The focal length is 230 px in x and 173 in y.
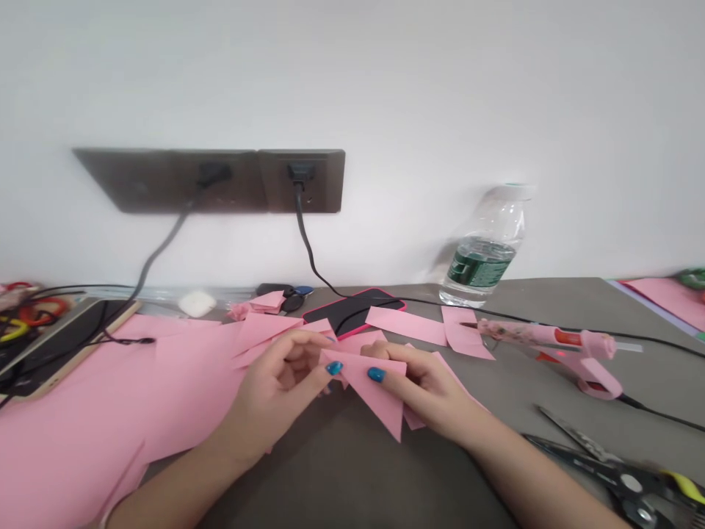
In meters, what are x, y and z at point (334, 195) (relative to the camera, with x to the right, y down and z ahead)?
(-0.020, -0.102, 0.255)

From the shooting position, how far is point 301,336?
20.3cm

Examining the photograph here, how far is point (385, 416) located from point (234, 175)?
12.58 inches

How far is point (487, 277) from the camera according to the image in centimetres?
31.8

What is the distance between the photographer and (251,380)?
17.8cm

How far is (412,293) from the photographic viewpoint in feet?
1.310

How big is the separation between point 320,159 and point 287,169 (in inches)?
1.33

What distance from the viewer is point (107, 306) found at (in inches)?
13.52

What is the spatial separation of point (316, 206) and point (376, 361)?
0.218 meters

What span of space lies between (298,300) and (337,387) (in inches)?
6.49

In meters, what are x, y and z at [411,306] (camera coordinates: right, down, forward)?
(0.086, 0.082, 0.354)

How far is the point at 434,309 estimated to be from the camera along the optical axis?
35.4cm

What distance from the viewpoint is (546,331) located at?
0.253 metres

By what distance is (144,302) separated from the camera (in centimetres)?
31.3

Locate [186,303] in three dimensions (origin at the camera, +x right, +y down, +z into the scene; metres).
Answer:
(-0.241, 0.075, 0.305)

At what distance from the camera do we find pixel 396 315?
0.332 metres

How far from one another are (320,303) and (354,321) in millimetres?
65
